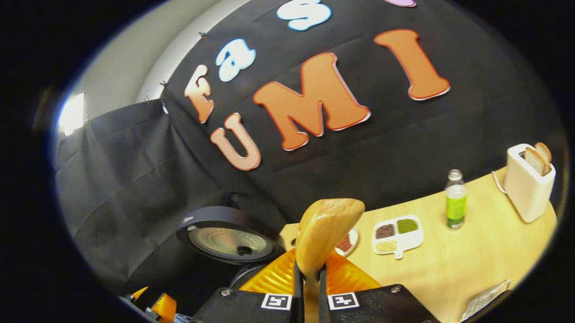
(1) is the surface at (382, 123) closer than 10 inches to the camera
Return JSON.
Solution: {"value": false}
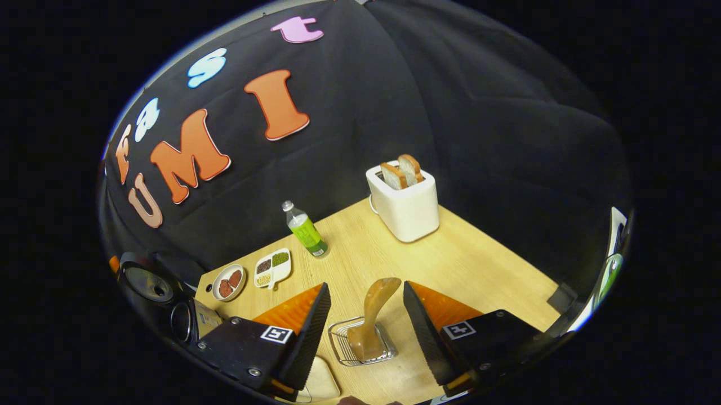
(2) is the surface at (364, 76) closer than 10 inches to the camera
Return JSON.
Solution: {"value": false}
